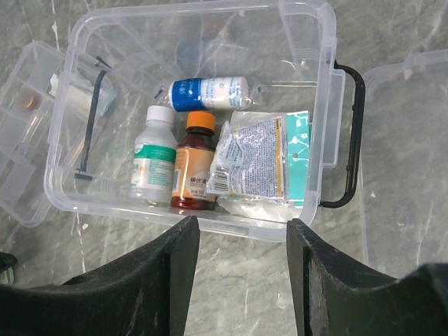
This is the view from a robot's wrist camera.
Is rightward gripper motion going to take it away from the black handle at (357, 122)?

no

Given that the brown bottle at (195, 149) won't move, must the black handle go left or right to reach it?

left

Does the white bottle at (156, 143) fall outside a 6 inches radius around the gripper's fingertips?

yes

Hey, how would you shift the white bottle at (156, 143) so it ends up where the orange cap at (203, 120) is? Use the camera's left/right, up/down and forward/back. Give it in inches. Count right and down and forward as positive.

[1.9, -0.9, 0.0]

